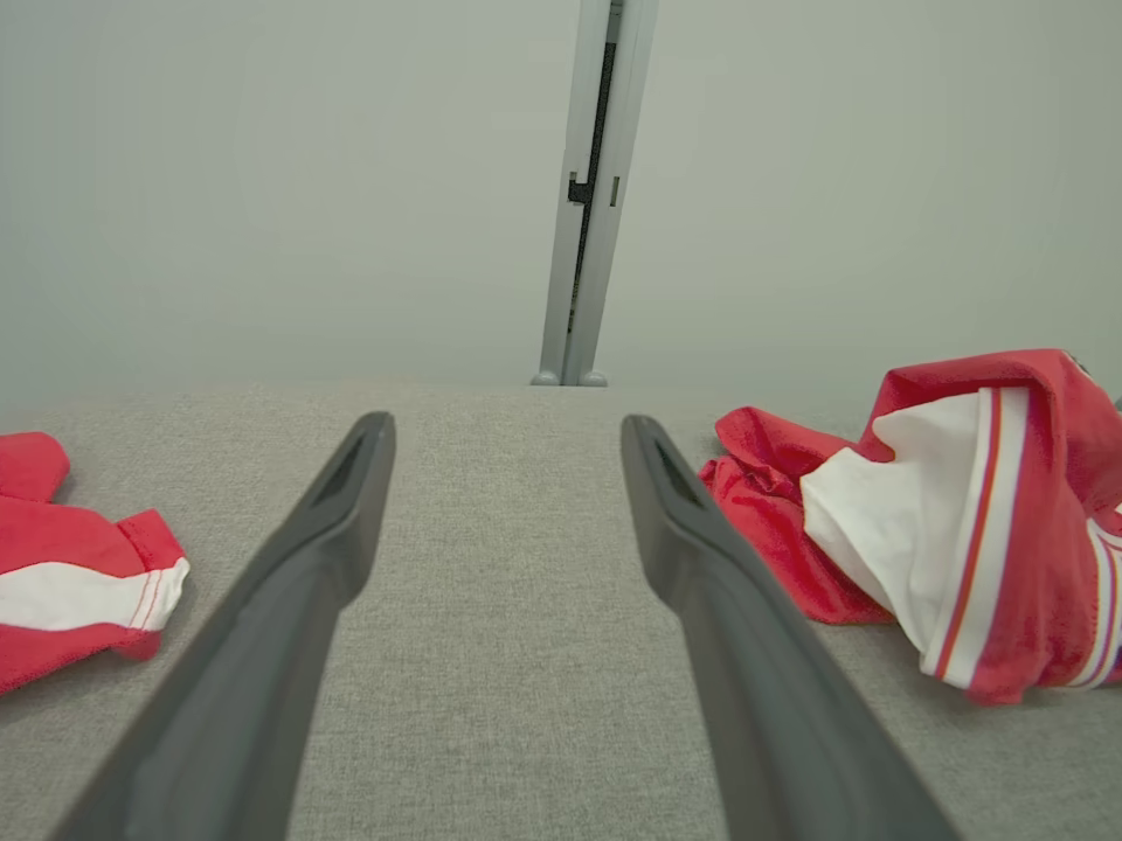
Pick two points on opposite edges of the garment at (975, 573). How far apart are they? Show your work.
True span: about 15.2 cm
Edge pixels: (936, 363), (1000, 702)
Span in pixels = sqrt((1000 - 936)^2 + (702 - 363)^2) = 345 px
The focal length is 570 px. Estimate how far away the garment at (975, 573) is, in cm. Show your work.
Distance from the camera = focal length * true span / span in pixels = 570 * 15.2 / 345 = 25.1 cm
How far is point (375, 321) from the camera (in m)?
0.739
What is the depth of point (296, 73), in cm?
59.9
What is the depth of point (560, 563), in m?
0.283
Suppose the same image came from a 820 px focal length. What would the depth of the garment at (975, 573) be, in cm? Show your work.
Distance from the camera = focal length * true span / span in pixels = 820 * 15.2 / 345 = 36.1 cm
